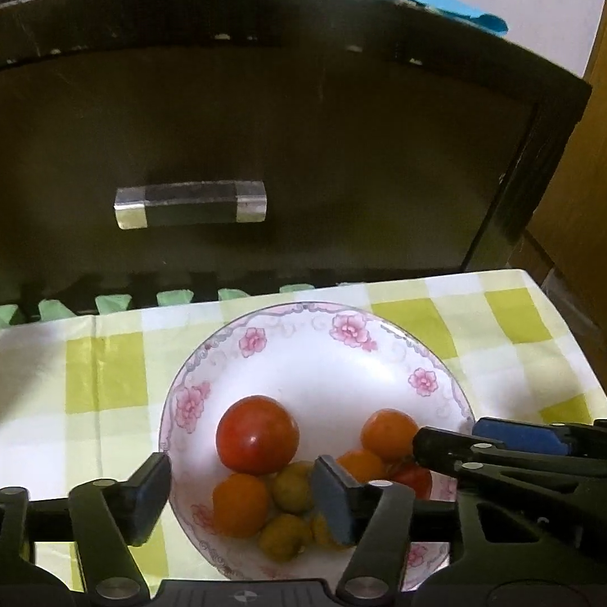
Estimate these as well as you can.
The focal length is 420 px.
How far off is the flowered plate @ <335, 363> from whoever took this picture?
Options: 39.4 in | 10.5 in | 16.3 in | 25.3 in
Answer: 10.5 in
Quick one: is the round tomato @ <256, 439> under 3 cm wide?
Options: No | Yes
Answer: No
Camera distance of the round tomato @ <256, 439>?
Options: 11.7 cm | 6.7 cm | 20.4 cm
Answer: 20.4 cm
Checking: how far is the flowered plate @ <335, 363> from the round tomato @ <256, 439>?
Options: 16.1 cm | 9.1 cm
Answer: 9.1 cm
